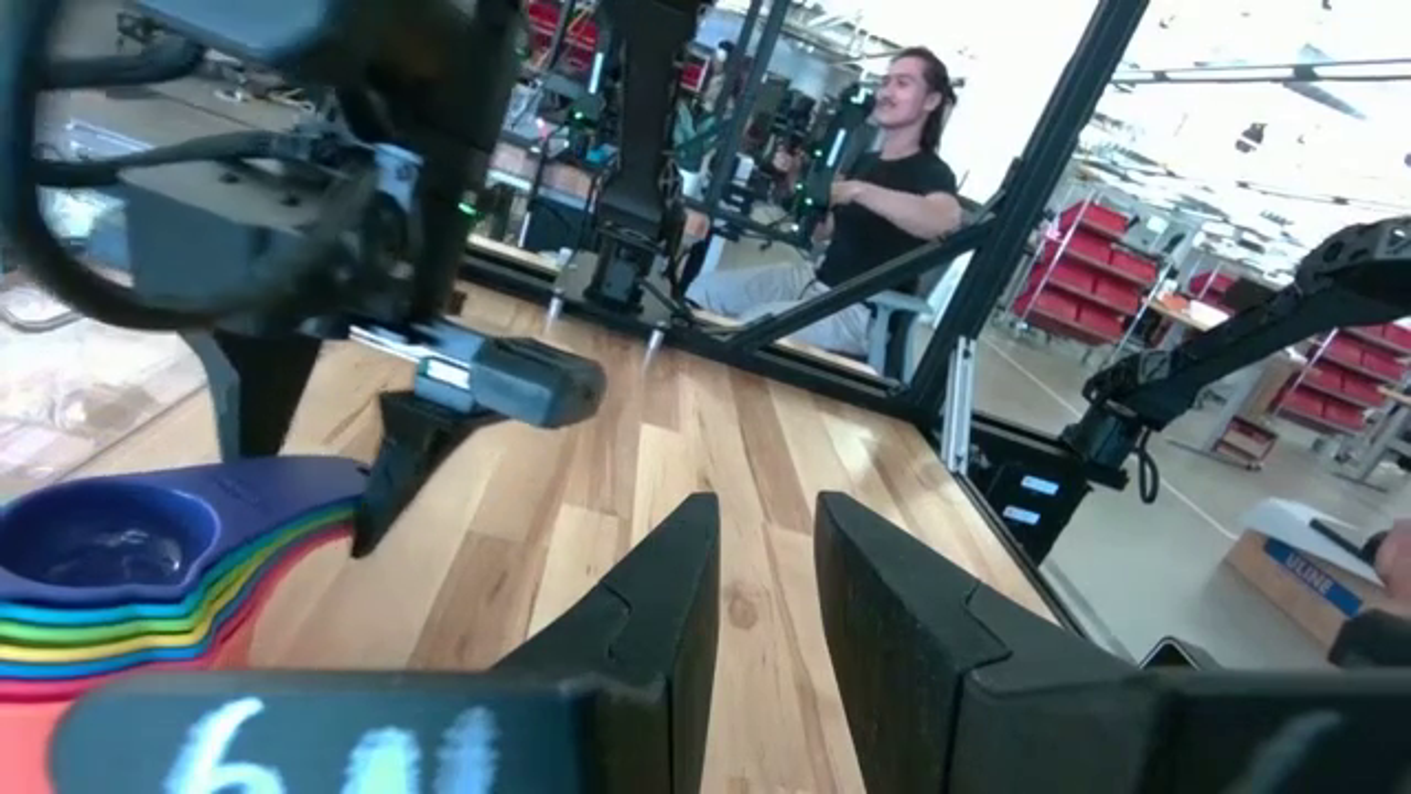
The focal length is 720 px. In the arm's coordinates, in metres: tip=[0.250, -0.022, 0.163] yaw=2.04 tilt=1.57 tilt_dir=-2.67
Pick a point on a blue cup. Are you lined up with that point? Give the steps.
Blue cup: at (100, 541)
Spot straight below the gripper: below the image
Offset right in the image ≈ -0.161 m
Offset up in the image ≈ 0.083 m
Image right, in the arm's axes = (cos(yaw), sin(yaw)) = (cos(2.04), sin(2.04)) = (-0.452, 0.892)
Image up, in the arm's axes = (-sin(yaw), cos(yaw)) = (-0.892, -0.452)
Move = offset right * image right + offset up * image up = -0.161 * (-0.452, 0.892) + 0.083 * (-0.892, -0.452) = (-0.001, -0.181) m
Goal = tip + move = (0.250, -0.022) + (-0.001, -0.181) = (0.249, -0.203) m
Distance to move = sqrt((-0.001)^2 + (-0.181)^2) = 0.181 m
Lined up (within 0.02 m)? 0.181 >= 0.02, so no
